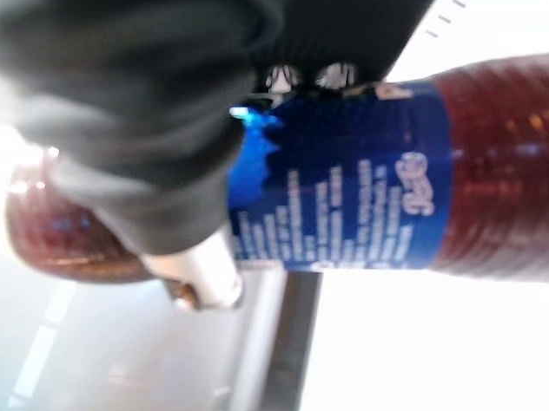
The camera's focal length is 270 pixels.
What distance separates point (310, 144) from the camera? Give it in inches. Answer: Roughly 3.1 in from the viewpoint.
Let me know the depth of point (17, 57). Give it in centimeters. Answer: I'd estimate 3.6 cm.
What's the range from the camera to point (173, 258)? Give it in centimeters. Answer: That's 7.4 cm.
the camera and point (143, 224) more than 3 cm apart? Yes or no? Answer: Yes
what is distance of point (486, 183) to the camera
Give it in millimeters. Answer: Roughly 80 mm from the viewpoint.
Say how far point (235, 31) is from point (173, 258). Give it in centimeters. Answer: Approximately 5.6 cm.
